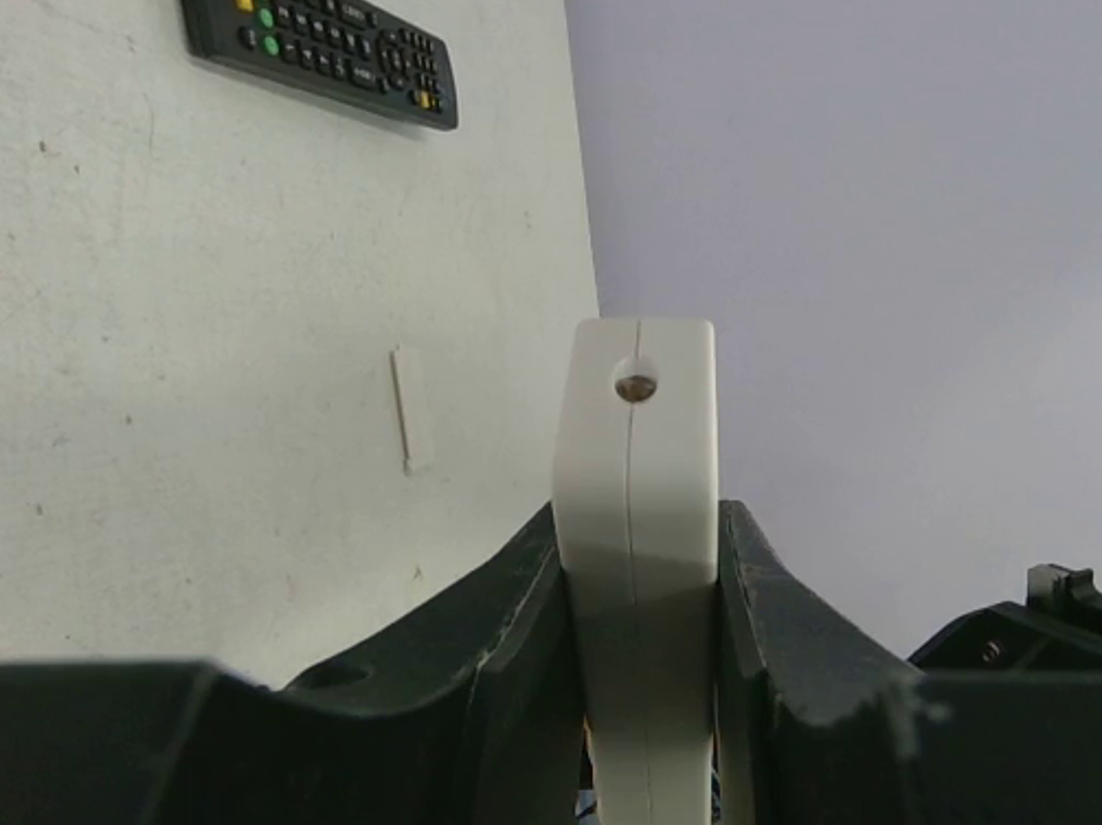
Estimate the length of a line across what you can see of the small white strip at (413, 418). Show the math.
Actual span ≈ 6.2 cm
Opposite edges: (403, 346), (420, 468)
Span in the image = √((420 − 403)² + (468 − 346)²) = 123 px
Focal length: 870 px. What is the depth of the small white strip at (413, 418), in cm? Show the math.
Distance = focal length × actual span / span in the image = 870 × 6.2 / 123 = 43.9 cm
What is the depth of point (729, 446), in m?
0.842
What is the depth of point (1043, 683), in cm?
3.7
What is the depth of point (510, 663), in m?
0.077
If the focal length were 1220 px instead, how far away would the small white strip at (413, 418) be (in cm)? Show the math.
Distance = focal length × actual span / span in the image = 1220 × 6.2 / 123 = 61.5 cm
